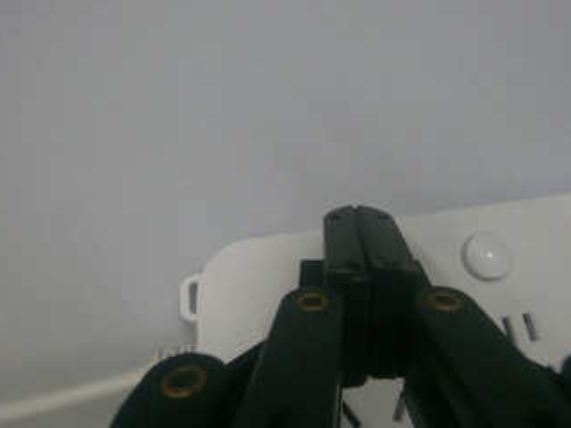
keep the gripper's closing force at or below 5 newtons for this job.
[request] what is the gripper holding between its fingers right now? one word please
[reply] nothing
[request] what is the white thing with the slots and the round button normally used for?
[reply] it looks like a power strip, which is used to plug in several electrical devices at once.
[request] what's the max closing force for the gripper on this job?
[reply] 5 newtons
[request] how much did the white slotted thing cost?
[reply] can't tell from the photo
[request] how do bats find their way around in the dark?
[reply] most bats use echolocation, making high-pitched sounds and listening for the echoes.
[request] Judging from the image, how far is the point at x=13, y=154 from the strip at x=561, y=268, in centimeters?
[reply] Just about 21.2 centimeters.
